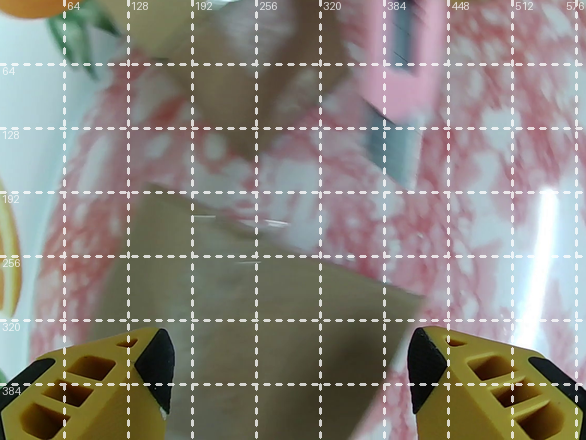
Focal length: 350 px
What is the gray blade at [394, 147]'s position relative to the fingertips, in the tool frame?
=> Seen from the gripper's frame, the fingertips reach the gray blade at [394, 147] by moving 4.2 centimeters to the right, 3.9 centimeters up and 4.3 centimeters forward.
